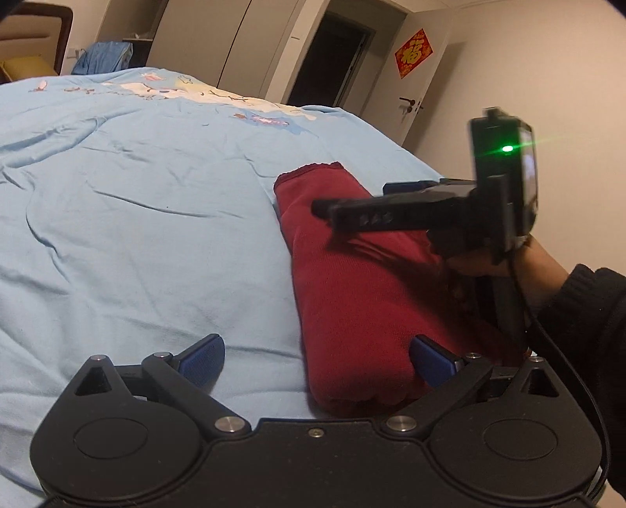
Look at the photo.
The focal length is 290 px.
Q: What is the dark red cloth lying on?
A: the bed with the light blue sheet
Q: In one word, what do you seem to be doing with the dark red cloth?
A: folding
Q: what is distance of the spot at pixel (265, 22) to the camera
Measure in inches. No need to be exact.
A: 78
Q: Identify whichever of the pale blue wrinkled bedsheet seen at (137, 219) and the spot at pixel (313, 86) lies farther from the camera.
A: spot at pixel (313, 86)
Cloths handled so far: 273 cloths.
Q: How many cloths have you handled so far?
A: I have handled 273 cloths so far.
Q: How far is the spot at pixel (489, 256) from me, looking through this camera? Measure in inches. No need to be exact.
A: 7
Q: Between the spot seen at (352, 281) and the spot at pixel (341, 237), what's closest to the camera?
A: spot seen at (352, 281)
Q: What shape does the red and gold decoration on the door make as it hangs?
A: a diamond
